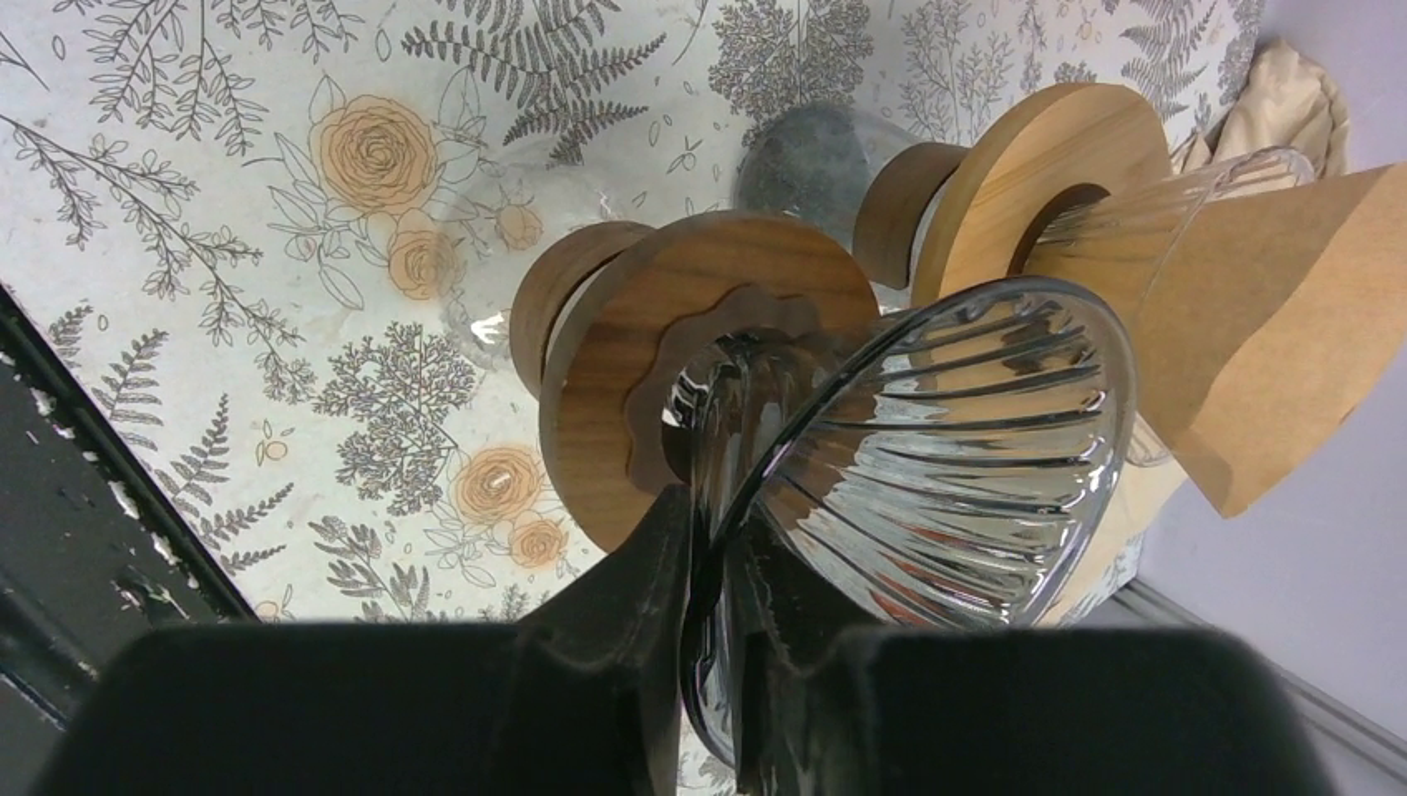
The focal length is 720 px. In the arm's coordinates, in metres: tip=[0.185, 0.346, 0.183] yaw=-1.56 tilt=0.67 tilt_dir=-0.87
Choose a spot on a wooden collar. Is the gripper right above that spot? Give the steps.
Wooden collar: at (664, 357)
Spot straight below the gripper: (639, 432)
Error right in the picture ≈ 0.007 m
Error up in the picture ≈ 0.019 m
Picture right, in the arm's axes = (cos(yaw), sin(yaw)) = (cos(-1.56), sin(-1.56)) = (0.011, -1.000)
Picture up, in the arm's axes = (-sin(yaw), cos(yaw)) = (1.000, 0.011)
Move = error right × picture right + error up × picture up = 0.007 × (0.011, -1.000) + 0.019 × (1.000, 0.011) = (0.019, -0.007) m
New position = tip + move = (0.185, 0.346) + (0.019, -0.007) = (0.204, 0.339) m
Distance to move = √(0.019² + (-0.007)²) = 0.02025 m
Lined up (within 0.02 m)? 0.02025 ≥ 0.02, so no
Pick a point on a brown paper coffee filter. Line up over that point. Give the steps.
Brown paper coffee filter: at (1286, 340)
Spot straight below the gripper: (639, 432)
Error right in the picture ≈ 0.125 m
Error up in the picture ≈ 0.024 m
Picture right, in the arm's axes = (cos(yaw), sin(yaw)) = (cos(-1.56), sin(-1.56)) = (0.011, -1.000)
Picture up, in the arm's axes = (-sin(yaw), cos(yaw)) = (1.000, 0.011)
Move = error right × picture right + error up × picture up = 0.125 × (0.011, -1.000) + 0.024 × (1.000, 0.011) = (0.025, -0.125) m
New position = tip + move = (0.185, 0.346) + (0.025, -0.125) = (0.210, 0.221) m
Distance to move = √(0.025² + (-0.125)²) = 0.127 m
Lined up before moving (within 0.02 m)? 0.127 ≥ 0.02, so no
